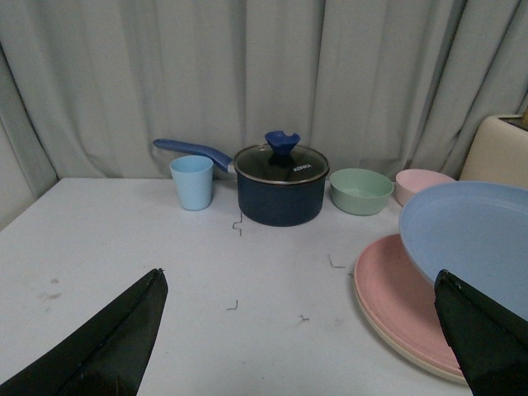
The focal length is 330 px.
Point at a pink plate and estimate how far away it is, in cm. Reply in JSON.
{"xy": [396, 301], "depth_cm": 41.6}
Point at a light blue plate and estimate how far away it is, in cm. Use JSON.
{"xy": [474, 235], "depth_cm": 39.6}
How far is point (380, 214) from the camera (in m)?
0.61
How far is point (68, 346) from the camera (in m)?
0.07
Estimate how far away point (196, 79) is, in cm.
57.3
